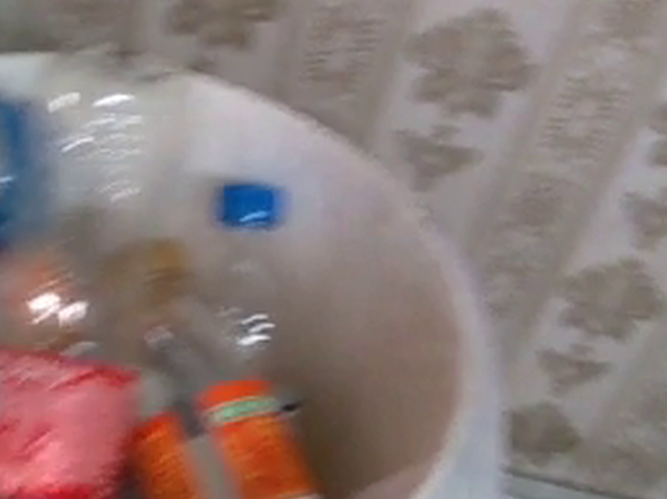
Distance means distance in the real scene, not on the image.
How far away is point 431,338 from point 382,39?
192mm

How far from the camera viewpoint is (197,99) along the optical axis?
0.470 metres

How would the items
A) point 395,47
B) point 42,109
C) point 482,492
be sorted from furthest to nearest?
point 395,47 → point 42,109 → point 482,492

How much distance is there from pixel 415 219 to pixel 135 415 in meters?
0.138

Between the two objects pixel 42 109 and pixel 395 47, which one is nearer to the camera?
pixel 42 109

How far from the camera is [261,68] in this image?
55.5 centimetres

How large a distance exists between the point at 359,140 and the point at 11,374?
291 millimetres

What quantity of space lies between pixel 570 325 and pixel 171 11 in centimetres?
32.4

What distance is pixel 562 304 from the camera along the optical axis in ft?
2.125

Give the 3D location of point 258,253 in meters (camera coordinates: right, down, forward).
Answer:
(-0.035, 0.001, 0.477)

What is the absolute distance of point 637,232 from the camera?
0.606 meters

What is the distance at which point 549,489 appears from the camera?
73.6 centimetres

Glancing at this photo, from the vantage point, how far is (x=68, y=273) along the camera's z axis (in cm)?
40.6

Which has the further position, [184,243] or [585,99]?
[585,99]

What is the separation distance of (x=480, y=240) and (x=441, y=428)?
26.0cm

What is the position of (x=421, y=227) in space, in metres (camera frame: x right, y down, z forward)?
(0.037, -0.010, 0.421)

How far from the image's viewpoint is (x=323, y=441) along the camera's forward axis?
1.528 feet

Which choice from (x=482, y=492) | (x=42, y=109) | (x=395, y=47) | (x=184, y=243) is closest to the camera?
(x=482, y=492)

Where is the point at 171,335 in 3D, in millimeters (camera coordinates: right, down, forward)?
(-64, 33, 408)

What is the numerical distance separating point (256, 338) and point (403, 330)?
0.064 m

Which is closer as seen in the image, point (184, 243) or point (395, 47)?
point (184, 243)

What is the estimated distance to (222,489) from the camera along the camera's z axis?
36.3 centimetres

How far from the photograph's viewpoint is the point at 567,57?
534 millimetres
